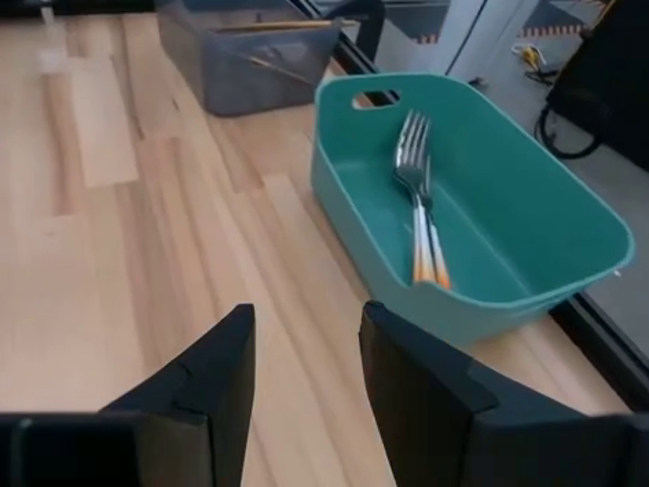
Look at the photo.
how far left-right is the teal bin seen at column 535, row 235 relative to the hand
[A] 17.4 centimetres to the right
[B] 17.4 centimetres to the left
A
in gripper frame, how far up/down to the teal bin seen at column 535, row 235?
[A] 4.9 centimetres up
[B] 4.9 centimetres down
B
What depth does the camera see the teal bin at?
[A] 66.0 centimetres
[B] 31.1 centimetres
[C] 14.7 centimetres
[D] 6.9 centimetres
B
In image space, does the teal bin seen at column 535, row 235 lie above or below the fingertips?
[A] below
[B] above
B
